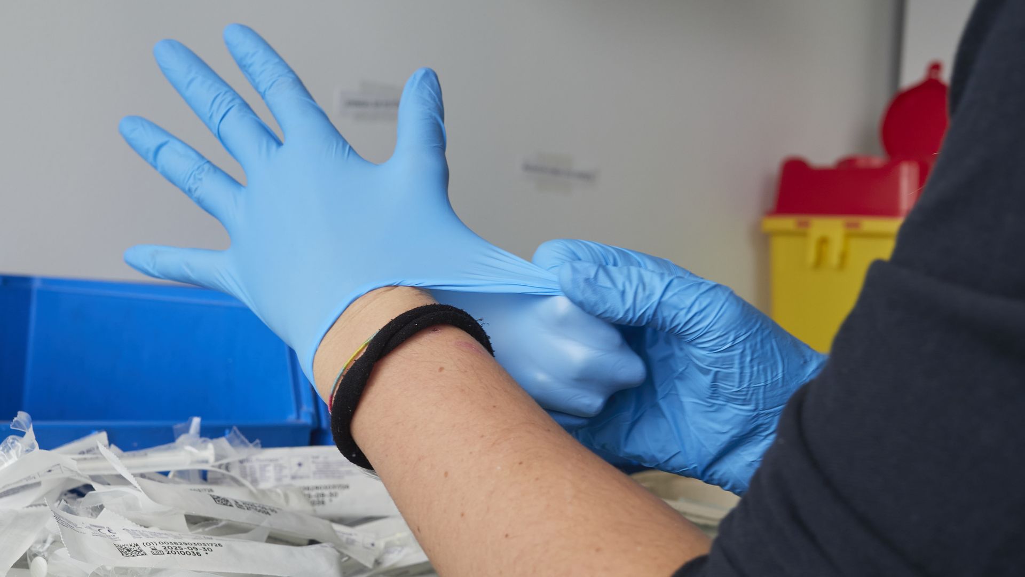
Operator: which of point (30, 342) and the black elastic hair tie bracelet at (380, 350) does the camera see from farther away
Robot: Point (30, 342)
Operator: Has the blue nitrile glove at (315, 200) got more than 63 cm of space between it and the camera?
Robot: Nope
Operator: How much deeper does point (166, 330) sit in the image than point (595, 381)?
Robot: About 22.2 cm
